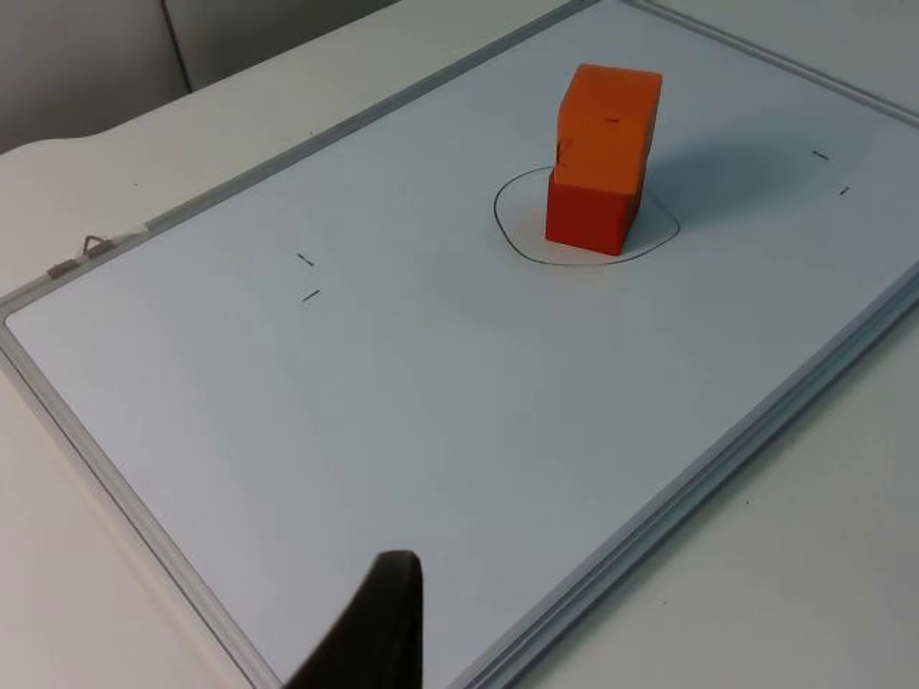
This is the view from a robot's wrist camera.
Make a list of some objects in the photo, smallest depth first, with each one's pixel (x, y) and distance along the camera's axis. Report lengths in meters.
orange block: [606, 115]; 0.490 m
whiteboard: [319, 368]; 0.518 m
red block: [580, 217]; 0.546 m

